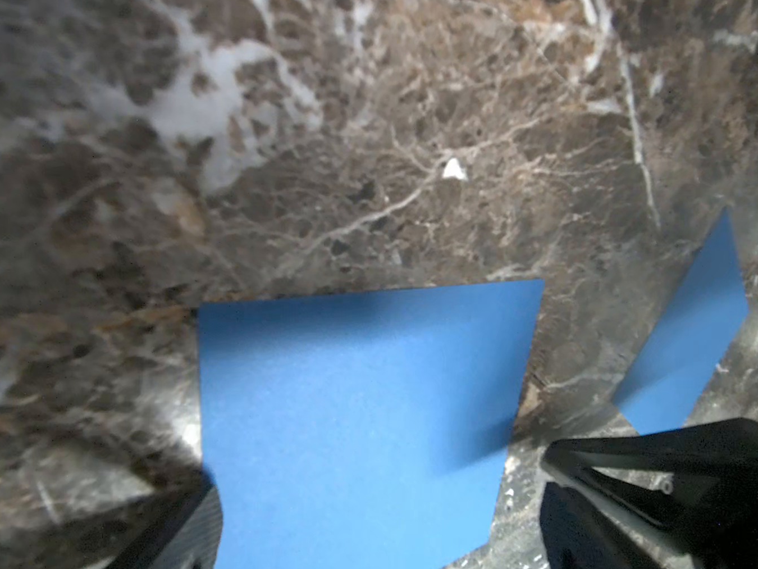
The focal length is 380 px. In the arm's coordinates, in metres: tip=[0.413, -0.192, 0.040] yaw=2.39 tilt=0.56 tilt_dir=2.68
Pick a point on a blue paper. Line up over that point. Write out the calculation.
Blue paper: at (360, 394)
Spot straight below the gripper: (340, 449)
Gap right in the picture ≈ 0.007 m
Gap up in the picture ≈ 0.016 m
Picture right, in the arm's axes = (cos(yaw), sin(yaw)) = (cos(2.39), sin(2.39)) = (-0.731, 0.683)
Picture up, in the arm's axes = (-sin(yaw), cos(yaw)) = (-0.683, -0.731)
Move = gap right × picture right + gap up × picture up = 0.007 × (-0.731, 0.683) + 0.016 × (-0.683, -0.731) = (-0.016, -0.007) m
New position = tip + move = (0.413, -0.192) + (-0.016, -0.007) = (0.397, -0.199) m
Length of the move = √((-0.016)² + (-0.007)²) = 0.017 m
Lined up to begin with (within 0.02 m)? 0.017 < 0.02, so yes
